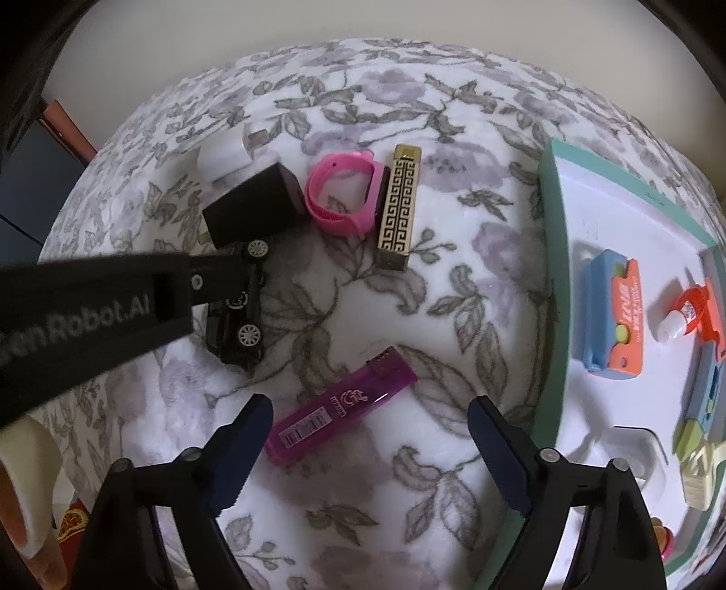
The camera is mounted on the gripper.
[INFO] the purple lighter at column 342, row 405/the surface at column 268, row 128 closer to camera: the purple lighter at column 342, row 405
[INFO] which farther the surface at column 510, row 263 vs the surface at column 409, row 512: the surface at column 510, row 263
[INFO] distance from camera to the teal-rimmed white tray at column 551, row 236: 13 centimeters
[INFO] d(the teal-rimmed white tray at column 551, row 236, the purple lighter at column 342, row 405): 14 centimeters
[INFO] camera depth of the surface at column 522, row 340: 13 centimeters
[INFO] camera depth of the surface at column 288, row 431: 12 centimeters
